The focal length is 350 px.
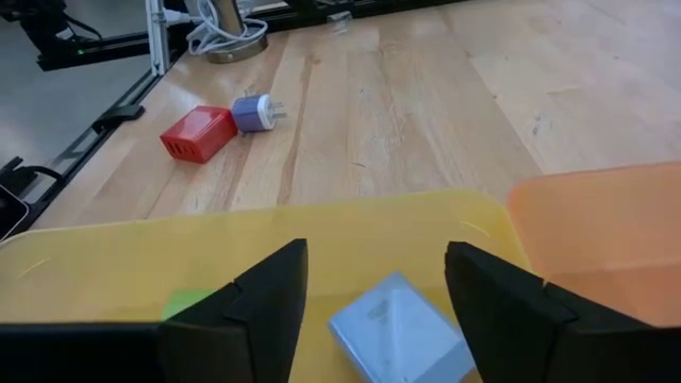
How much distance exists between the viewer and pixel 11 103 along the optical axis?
8.955ft

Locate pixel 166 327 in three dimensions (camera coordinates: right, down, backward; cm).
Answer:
(-1.9, 1.4, -3.6)

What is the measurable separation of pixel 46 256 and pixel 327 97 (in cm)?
27.5

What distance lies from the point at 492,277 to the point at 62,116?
315.0 centimetres

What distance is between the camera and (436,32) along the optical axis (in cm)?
45.9

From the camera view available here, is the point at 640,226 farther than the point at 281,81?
No

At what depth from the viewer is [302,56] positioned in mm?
471

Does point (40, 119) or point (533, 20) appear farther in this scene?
point (40, 119)

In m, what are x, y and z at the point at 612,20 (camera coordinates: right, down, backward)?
(0.317, -0.204, -0.401)

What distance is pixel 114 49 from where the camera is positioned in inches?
23.26

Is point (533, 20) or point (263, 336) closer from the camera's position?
point (263, 336)

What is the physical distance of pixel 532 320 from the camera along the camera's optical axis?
0.064 metres

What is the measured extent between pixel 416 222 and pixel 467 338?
0.080 meters

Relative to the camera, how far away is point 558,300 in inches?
2.58

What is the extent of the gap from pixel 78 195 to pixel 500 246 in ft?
1.162

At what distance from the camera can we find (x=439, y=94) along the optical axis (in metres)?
0.343

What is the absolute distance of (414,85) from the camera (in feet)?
1.192
